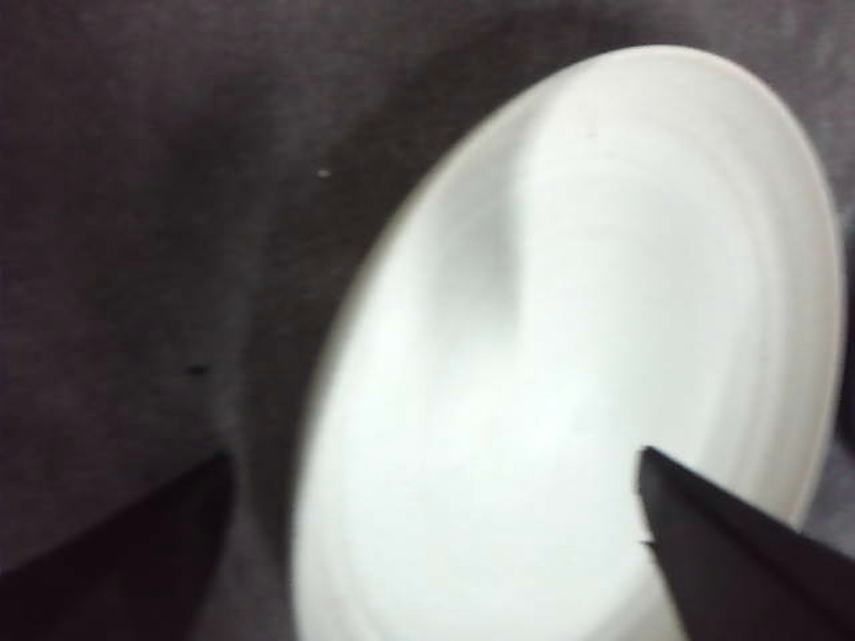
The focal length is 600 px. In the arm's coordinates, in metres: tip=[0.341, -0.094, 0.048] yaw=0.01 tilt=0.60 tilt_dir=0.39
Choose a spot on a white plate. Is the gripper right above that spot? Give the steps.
White plate: at (607, 281)
Where the gripper would land: (383, 432)
Offset right in the picture ≈ 0.072 m
Offset up in the picture ≈ 0.032 m
Picture right, in the arm's axes = (cos(yaw), sin(yaw)) = (cos(0.01), sin(0.01)) = (1.000, 0.010)
Picture up, in the arm's axes = (-sin(yaw), cos(yaw)) = (-0.010, 1.000)
Move = offset right * picture right + offset up * picture up = 0.072 * (1.000, 0.010) + 0.032 * (-0.010, 1.000) = (0.072, 0.033) m
Goal = tip + move = (0.341, -0.094) + (0.072, 0.033) = (0.413, -0.061) m
Length of the move = sqrt(0.072^2 + 0.033^2) = 0.079 m
Lined up (within 0.02 m)? 0.079 >= 0.02, so no
